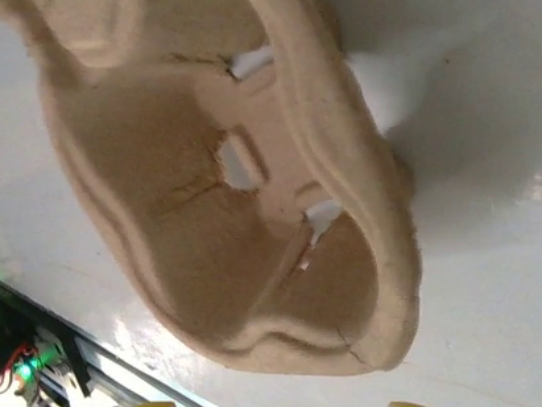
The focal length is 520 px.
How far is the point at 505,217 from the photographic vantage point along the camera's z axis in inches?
4.77

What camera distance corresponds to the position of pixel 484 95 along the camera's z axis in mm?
113

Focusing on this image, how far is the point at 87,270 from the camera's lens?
0.29 metres

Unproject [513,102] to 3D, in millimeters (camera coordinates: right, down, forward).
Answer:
(51, -21, 109)

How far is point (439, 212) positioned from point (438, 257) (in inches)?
0.54

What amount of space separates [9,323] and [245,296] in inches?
12.91

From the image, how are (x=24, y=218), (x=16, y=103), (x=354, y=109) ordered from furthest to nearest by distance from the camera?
(x=24, y=218), (x=16, y=103), (x=354, y=109)

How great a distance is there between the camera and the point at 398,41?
0.393 ft

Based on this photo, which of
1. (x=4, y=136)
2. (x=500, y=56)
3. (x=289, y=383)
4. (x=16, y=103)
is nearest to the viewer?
(x=500, y=56)

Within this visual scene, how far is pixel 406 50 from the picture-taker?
0.12m

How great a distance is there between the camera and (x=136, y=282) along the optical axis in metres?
0.16

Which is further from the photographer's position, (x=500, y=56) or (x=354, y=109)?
(x=500, y=56)

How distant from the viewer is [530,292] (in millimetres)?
125

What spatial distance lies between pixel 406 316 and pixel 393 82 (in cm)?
5.8

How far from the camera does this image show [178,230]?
0.16 meters

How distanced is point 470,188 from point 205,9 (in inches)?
2.89

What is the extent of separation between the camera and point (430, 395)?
0.532ft

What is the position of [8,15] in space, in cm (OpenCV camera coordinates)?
(-6.9, -5.0, 14.0)

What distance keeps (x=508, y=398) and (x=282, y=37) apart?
4.71 inches

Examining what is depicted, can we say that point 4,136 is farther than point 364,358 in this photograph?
Yes

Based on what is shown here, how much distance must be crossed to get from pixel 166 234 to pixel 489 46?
0.10 meters

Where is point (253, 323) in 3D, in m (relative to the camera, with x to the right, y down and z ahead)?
(-0.005, 0.032, 0.135)
